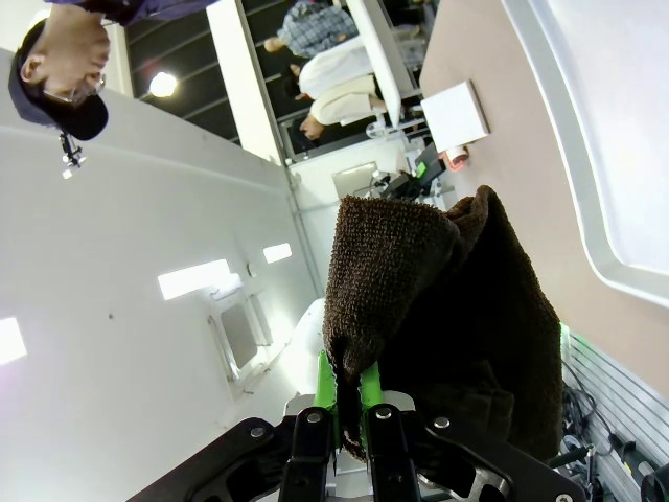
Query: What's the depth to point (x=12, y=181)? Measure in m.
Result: 1.350
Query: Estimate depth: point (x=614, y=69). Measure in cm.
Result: 22.6
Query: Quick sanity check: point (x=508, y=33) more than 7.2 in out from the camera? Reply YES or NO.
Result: YES
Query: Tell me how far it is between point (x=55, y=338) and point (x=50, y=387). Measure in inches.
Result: 9.6
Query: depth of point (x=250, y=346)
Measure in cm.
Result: 342.8
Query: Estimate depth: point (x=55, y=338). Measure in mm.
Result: 1429
